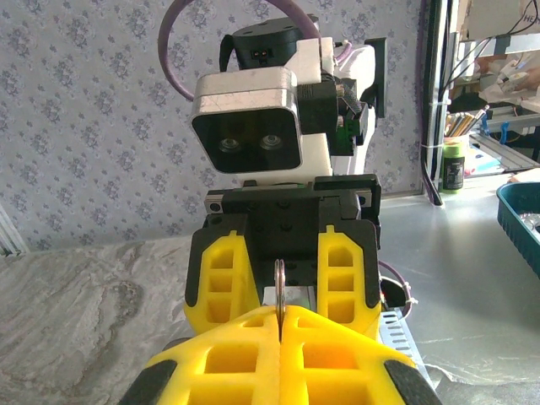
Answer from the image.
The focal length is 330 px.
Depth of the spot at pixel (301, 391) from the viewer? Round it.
I'd estimate 6 centimetres.
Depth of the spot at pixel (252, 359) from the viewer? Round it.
I'd estimate 7 centimetres.
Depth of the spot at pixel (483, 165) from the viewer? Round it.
I'd estimate 81 centimetres.
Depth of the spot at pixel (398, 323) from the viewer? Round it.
I'd estimate 46 centimetres.
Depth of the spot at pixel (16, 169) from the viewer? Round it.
I'd estimate 74 centimetres.
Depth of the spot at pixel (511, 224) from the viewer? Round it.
I'd estimate 54 centimetres.
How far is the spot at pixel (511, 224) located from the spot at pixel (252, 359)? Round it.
Just about 62 centimetres.
